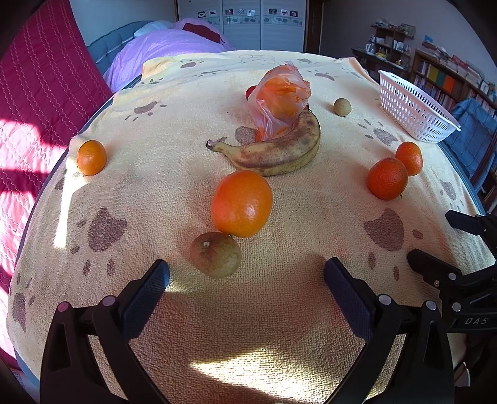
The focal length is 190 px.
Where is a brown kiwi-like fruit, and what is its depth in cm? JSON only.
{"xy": [214, 253], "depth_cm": 9.6}
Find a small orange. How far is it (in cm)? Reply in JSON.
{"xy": [242, 199], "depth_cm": 10.2}
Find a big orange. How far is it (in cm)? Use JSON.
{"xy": [92, 156], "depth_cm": 15.1}
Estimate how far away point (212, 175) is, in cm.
15.7
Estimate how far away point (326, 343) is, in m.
0.080
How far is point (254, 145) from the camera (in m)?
0.151
